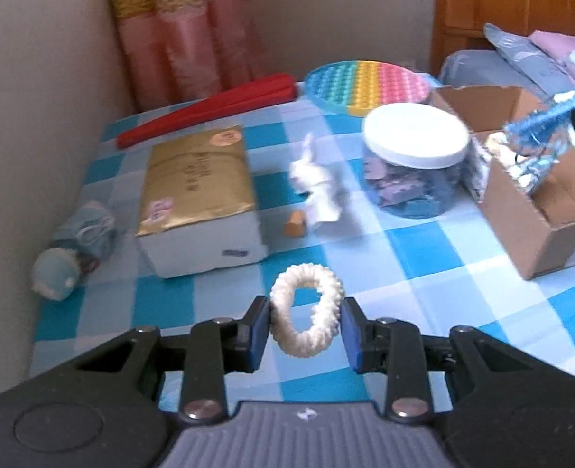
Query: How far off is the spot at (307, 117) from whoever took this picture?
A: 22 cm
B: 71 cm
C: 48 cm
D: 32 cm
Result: C
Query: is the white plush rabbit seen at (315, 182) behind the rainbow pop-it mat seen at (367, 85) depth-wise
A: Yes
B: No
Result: B
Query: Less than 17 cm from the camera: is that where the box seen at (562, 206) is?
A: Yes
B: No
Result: B
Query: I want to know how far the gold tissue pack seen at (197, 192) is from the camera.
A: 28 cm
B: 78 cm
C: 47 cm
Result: A
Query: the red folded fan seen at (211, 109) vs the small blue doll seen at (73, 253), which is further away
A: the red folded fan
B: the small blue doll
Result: A
